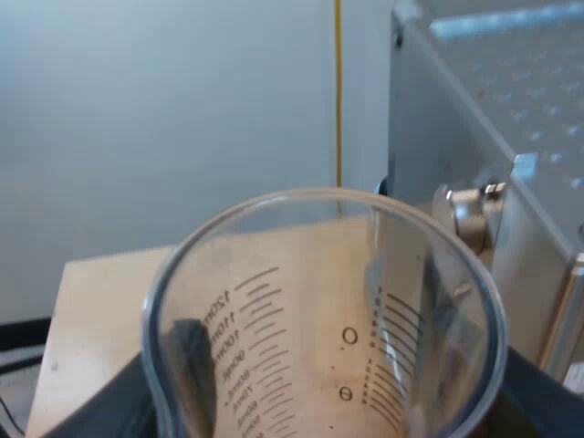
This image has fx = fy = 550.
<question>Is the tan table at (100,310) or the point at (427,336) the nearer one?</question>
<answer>The point at (427,336)</answer>
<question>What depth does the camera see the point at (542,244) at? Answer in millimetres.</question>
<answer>About 220 mm</answer>
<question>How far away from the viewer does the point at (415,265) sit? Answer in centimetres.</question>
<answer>About 10 cm</answer>
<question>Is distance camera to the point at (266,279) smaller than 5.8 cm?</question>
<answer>No</answer>
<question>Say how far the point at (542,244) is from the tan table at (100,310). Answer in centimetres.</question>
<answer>About 54 cm</answer>
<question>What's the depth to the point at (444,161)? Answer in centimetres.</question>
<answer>About 32 cm</answer>
